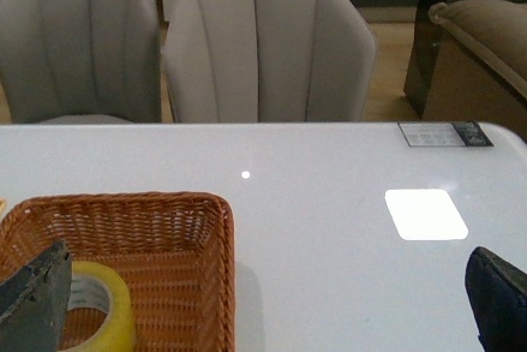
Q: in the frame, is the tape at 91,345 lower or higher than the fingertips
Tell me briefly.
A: The tape at 91,345 is lower in the frame.
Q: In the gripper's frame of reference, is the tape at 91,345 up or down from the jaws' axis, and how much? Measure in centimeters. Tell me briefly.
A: Shift 25.7 cm down.
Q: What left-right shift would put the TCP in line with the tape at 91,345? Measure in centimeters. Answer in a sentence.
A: The off-center distance of the tape at 91,345 from the gripper centerline is 12.0 cm left.
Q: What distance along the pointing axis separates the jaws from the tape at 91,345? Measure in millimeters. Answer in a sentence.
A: The approach depth from the fingertips to the tape at 91,345 is about 178 mm.
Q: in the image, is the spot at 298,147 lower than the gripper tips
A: No.
